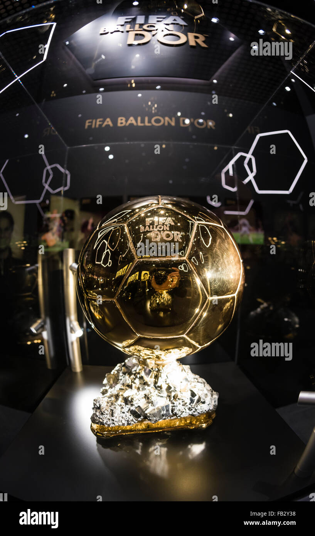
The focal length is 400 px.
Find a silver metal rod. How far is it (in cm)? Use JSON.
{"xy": [71, 310], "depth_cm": 68.7}
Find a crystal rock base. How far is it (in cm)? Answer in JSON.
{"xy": [152, 398], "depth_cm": 53.4}
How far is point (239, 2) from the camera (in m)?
0.537
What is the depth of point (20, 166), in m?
0.594
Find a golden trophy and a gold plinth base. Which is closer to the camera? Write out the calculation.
Golden trophy: pixel (158, 309), depth ≈ 46.4 cm
Gold plinth base: pixel (156, 426), depth ≈ 53.5 cm
Depths: 46.4 < 53.5
Closer: golden trophy
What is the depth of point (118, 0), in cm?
53.9
